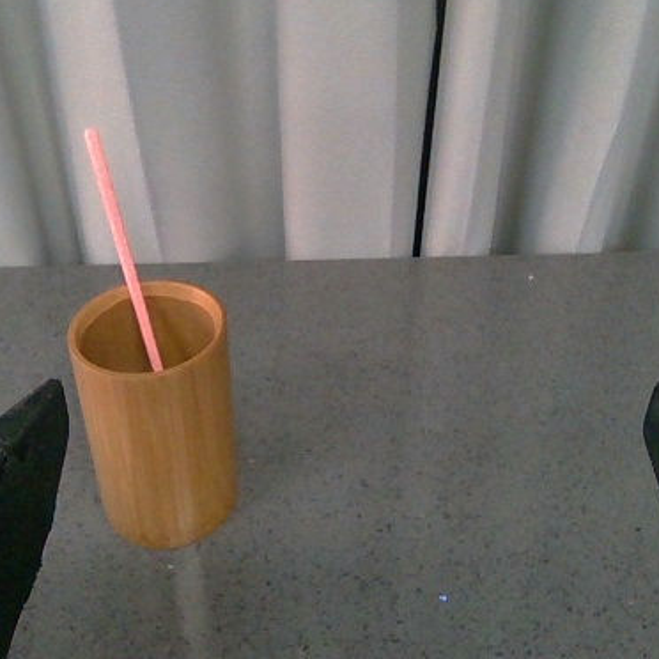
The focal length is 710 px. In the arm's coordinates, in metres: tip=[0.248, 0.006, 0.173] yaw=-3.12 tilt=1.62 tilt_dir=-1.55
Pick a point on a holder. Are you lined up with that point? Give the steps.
Holder: at (155, 411)
Where the gripper would land, going straight down: below the image
Offset right in the image ≈ -0.075 m
Offset up in the image ≈ 0.187 m
Image right, in the arm's axes = (cos(yaw), sin(yaw)) = (cos(-3.12), sin(-3.12)) = (-1.000, -0.022)
Image up, in the arm's axes = (-sin(yaw), cos(yaw)) = (0.022, -1.000)
Move = offset right · image right + offset up · image up = -0.075 · (-1.000, -0.022) + 0.187 · (0.022, -1.000) = (0.079, -0.185) m
Goal = tip + move = (0.248, 0.006) + (0.079, -0.185) = (0.327, -0.179) m
Distance to move = √(0.079² + (-0.185)²) = 0.201 m
Lined up (within 0.02 m)? 0.201 ≥ 0.02, so no
